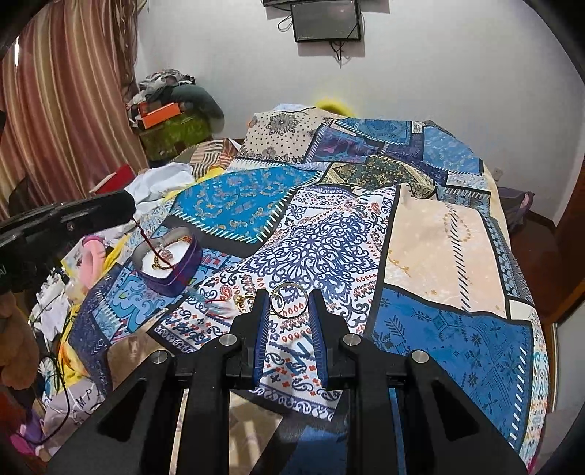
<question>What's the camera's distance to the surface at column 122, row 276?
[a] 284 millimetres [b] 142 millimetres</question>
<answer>a</answer>
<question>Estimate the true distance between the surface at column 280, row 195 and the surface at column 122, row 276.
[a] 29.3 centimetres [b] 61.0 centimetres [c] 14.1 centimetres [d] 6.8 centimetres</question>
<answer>a</answer>
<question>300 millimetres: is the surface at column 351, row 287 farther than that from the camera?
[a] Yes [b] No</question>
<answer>b</answer>
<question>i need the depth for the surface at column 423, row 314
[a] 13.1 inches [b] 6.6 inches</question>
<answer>b</answer>
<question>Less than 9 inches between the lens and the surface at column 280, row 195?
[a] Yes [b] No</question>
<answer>b</answer>
